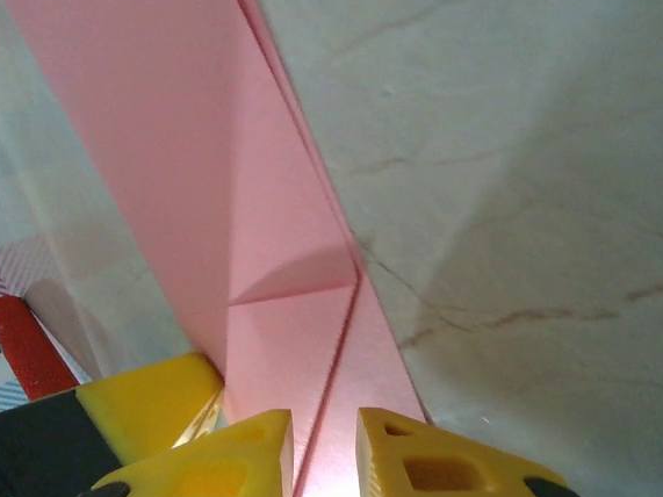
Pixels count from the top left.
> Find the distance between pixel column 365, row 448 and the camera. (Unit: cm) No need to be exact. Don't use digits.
eight centimetres
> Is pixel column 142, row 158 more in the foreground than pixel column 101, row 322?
yes
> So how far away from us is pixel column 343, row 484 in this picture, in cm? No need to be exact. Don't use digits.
twelve centimetres
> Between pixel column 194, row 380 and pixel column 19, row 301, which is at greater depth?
pixel column 19, row 301
